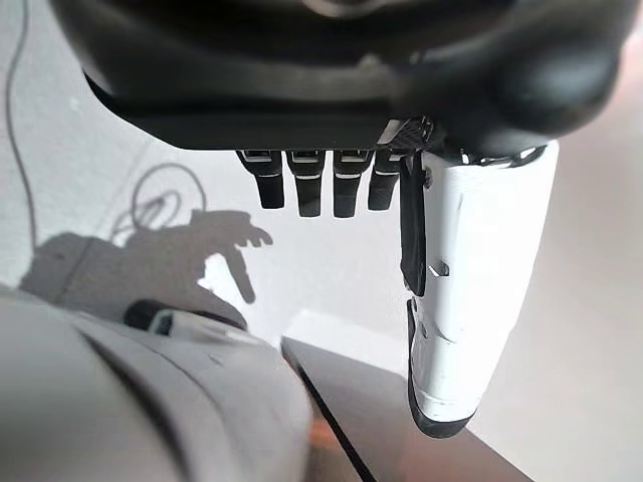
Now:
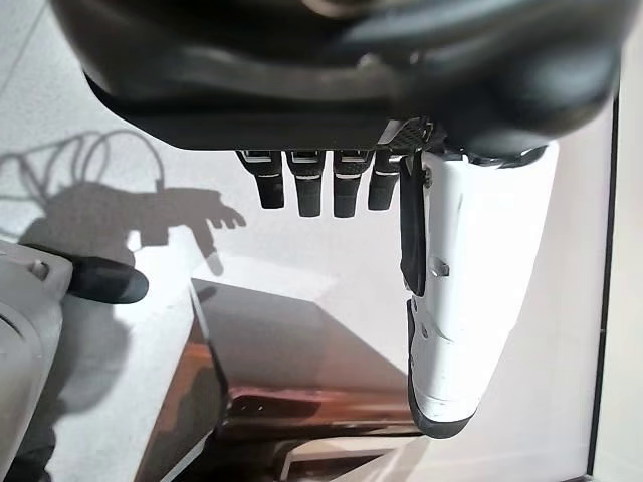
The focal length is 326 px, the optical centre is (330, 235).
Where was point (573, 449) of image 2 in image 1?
out of view
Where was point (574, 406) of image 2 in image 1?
out of view
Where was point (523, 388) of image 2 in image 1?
out of view
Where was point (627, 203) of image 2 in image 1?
out of view
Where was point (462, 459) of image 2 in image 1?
out of view
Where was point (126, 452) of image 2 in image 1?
out of view
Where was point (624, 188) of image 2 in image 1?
out of view
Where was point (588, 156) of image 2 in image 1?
out of view
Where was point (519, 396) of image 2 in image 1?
out of view
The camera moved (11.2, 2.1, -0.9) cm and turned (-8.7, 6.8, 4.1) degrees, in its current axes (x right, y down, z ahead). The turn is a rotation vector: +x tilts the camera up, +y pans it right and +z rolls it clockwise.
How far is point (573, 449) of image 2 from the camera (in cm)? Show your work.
Same point in image 1: out of view, so can't triangulate
Depth by eye ≈ 128.2 cm
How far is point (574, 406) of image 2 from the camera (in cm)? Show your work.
Same point in image 1: out of view, so can't triangulate
Depth by eye ≈ 128.4 cm
